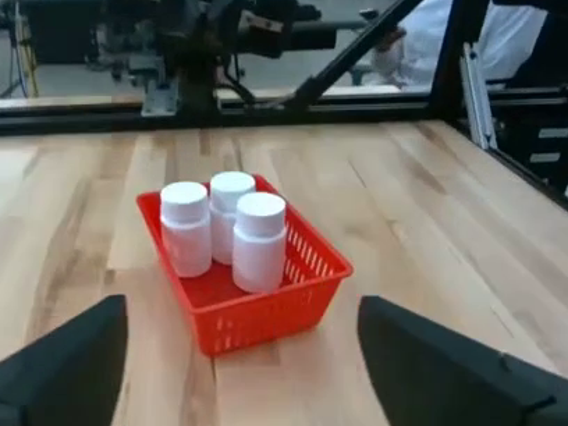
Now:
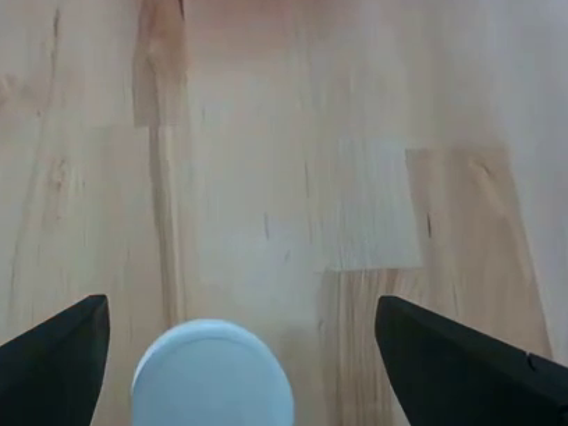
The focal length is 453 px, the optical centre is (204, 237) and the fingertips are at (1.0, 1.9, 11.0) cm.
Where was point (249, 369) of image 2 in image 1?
out of view
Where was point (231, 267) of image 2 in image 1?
out of view
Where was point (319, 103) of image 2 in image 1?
out of view
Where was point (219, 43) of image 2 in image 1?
[242, 401]
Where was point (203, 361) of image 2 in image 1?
out of view
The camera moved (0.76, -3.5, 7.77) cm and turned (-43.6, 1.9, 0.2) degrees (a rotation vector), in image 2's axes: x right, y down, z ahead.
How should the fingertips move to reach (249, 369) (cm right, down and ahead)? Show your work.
In image 1: out of view, so can't triangulate
Depth ~ 11.0 cm
Right of the camera = (x - centre x) * depth / focal length = (249 - 204) * 11.0 / 453 = 1.1 cm
Down from the camera = (y - centre y) * depth / focal length = (369 - 237) * 11.0 / 453 = 3.2 cm
Offset = (right, down, depth) - fingertips = (1.1, 3.2, 11.0) - (1.0, 1.9, 11.0) = (0.1, 1.3, 0.0) cm
Between the fingers? maybe
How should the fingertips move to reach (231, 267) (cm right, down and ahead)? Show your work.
In image 1: out of view, so can't triangulate
Depth ~ 19.3 cm
Right of the camera = (x - centre x) * depth / focal length = (231 - 204) * 19.3 / 453 = 1.2 cm
Down from the camera = (y - centre y) * depth / focal length = (267 - 237) * 19.3 / 453 = 1.3 cm
Offset = (right, down, depth) - fingertips = (1.2, 1.3, 19.3) - (1.0, 1.9, 11.0) = (0.2, -0.6, 8.3) cm
Between the fingers? no
